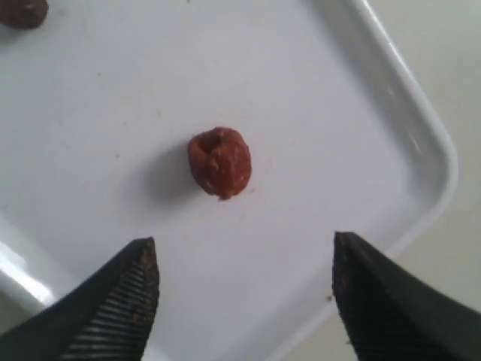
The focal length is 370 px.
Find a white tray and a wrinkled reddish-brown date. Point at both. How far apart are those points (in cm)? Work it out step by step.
White tray: pixel (107, 88), depth ≈ 15.1 cm
Wrinkled reddish-brown date: pixel (219, 154), depth ≈ 14.2 cm
Offset across the image ≈ 5.3 cm
Depth offset = 15.1 − 14.2 = 0.9 cm
Total distance = √(offset across the image² + depth offset²) = √(5.3² + 0.9²) = 5.4 cm
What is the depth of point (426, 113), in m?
0.181
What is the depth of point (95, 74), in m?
0.149
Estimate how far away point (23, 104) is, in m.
0.146
